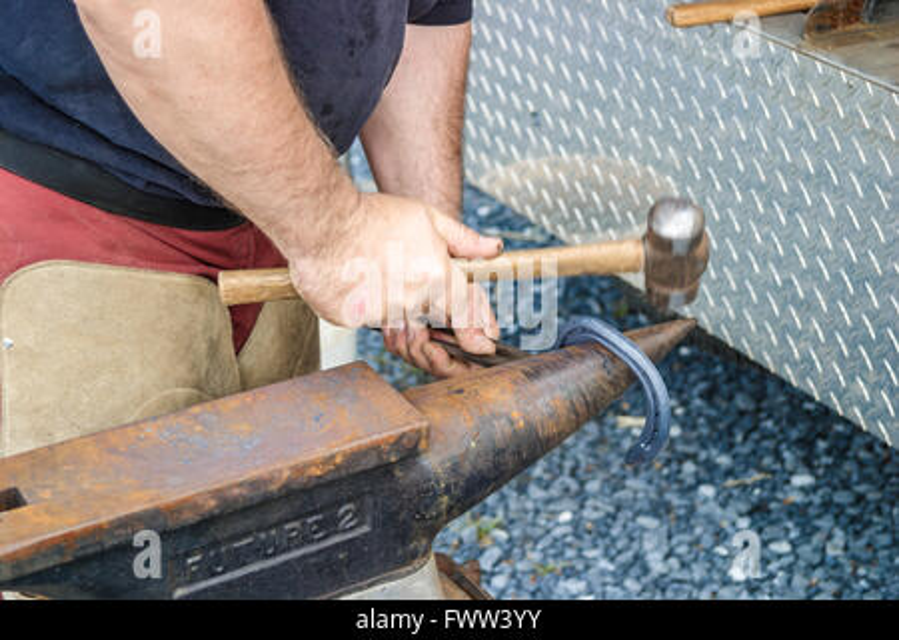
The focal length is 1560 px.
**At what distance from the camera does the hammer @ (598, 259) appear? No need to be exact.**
1196 mm.

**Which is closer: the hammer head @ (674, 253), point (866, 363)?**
The hammer head @ (674, 253).

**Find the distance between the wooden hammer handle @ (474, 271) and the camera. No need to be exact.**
1184 mm.

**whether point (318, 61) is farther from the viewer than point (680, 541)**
No.

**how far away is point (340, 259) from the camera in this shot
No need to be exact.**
1120 mm.

